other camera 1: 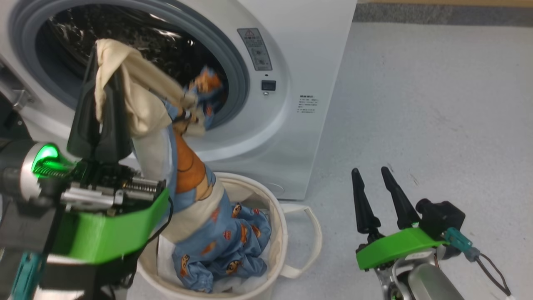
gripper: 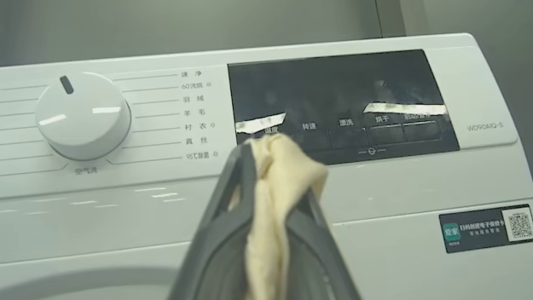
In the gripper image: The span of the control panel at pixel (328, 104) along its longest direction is 135mm.
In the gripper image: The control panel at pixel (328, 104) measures 69mm across.
